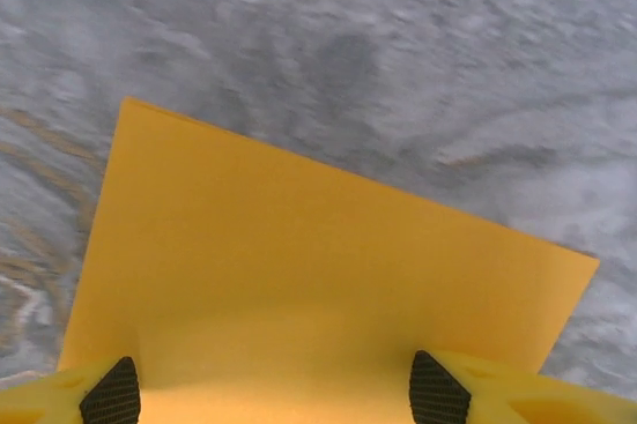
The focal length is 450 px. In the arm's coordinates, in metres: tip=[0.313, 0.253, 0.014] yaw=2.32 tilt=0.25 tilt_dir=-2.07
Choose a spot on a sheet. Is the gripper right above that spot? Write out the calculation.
Sheet: pixel (325, 262)
Where the gripper would land: (274, 370)
Gap right in the picture ≈ 0.010 m
Gap up in the picture ≈ 0.024 m
Picture right, in the arm's axes = (cos(yaw), sin(yaw)) = (cos(2.32), sin(2.32)) = (-0.681, 0.732)
Picture up, in the arm's axes = (-sin(yaw), cos(yaw)) = (-0.732, -0.681)
Move = gap right * picture right + gap up * picture up = 0.010 * (-0.681, 0.732) + 0.024 * (-0.732, -0.681) = (-0.024, -0.009) m
New position = tip + move = (0.313, 0.253) + (-0.024, -0.009) = (0.289, 0.244) m
Length of the move = sqrt((-0.024)^2 + (-0.009)^2) = 0.026 m
Lined up (within 0.02 m)? 0.026 >= 0.02, so no
